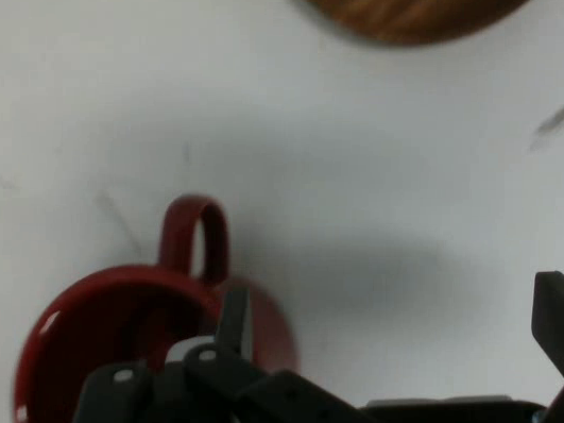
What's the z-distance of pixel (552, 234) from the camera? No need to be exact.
27 centimeters.

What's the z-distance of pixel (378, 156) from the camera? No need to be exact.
Roughly 29 centimeters.

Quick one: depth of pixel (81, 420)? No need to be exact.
Around 11 centimeters.

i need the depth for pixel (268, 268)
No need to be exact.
30 centimeters or so.

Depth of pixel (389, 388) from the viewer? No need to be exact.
The camera is 28 centimeters from pixel (389, 388).

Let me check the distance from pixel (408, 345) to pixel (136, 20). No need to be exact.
About 20 centimeters, straight-line.

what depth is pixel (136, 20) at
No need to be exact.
About 32 centimeters.

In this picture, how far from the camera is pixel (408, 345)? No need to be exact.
Close to 28 centimeters.

